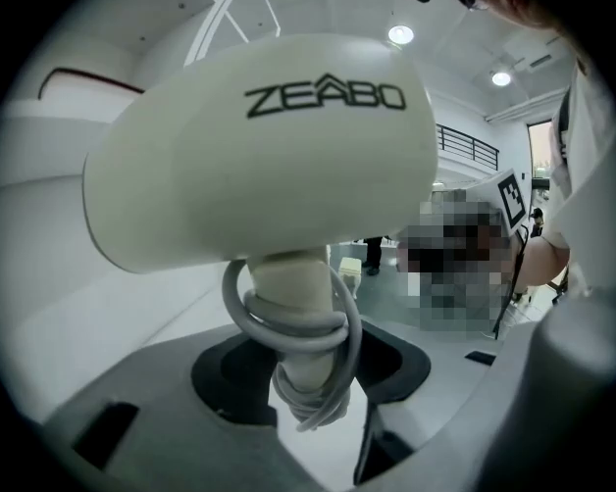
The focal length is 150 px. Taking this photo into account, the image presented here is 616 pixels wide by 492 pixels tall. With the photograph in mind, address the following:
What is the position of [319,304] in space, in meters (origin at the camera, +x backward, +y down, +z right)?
(-0.064, 0.026, 0.005)

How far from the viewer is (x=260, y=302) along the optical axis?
0.207 feet

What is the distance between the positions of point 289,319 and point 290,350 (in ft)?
0.051

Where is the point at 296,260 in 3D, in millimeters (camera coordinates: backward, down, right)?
(-57, 6, -4)

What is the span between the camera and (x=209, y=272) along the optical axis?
514 millimetres

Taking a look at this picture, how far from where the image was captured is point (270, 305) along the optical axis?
0.062 metres

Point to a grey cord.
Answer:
(299, 328)

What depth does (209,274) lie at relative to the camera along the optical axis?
515mm

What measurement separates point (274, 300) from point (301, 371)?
5.2 cm

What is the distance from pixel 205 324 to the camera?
445 millimetres

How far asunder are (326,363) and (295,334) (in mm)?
31

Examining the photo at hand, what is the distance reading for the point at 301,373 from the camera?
0.238 ft

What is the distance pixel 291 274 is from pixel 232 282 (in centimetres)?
3.0

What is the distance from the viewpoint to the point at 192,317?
41.7 cm

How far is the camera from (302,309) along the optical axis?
0.203 ft
